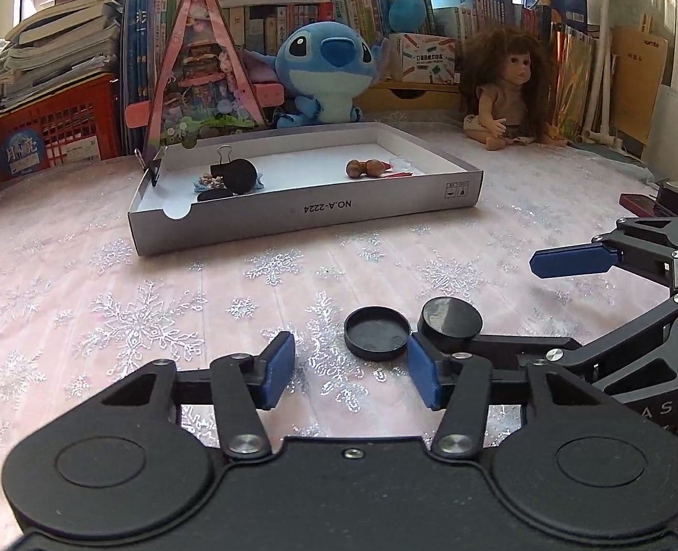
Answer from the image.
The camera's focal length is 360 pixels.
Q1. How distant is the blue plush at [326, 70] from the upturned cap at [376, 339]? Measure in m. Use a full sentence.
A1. Taking depth into account, the upturned cap at [376, 339] and the blue plush at [326, 70] are 0.398 meters apart.

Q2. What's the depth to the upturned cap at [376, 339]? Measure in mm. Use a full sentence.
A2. Along the camera's viewing axis, the upturned cap at [376, 339] is 174 millimeters out.

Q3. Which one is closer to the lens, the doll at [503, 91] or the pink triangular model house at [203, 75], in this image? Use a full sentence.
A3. Of the doll at [503, 91] and the pink triangular model house at [203, 75], the lower depth value goes to the pink triangular model house.

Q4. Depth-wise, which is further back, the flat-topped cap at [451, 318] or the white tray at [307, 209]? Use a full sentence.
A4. Between the flat-topped cap at [451, 318] and the white tray at [307, 209], the greater distance from the camera belongs to the white tray.

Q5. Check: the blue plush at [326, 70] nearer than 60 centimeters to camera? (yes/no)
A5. yes

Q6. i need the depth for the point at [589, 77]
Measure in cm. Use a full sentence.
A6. The point at [589, 77] lies at roughly 62.3 centimeters from the camera.

